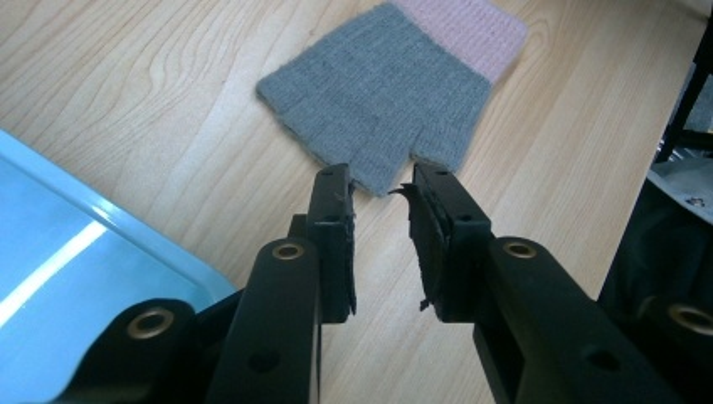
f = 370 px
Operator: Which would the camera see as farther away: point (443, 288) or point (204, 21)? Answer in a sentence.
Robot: Point (204, 21) is the more distant one.
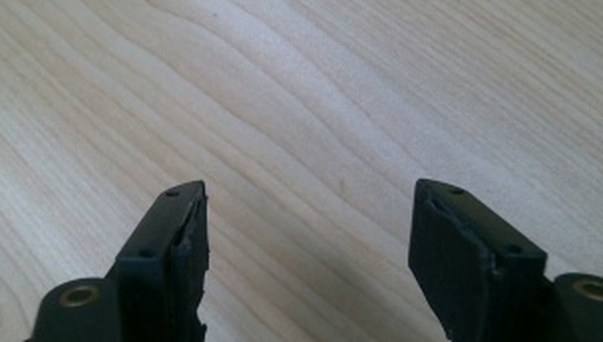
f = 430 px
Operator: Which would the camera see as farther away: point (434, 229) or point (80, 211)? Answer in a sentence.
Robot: Point (80, 211) is the more distant one.
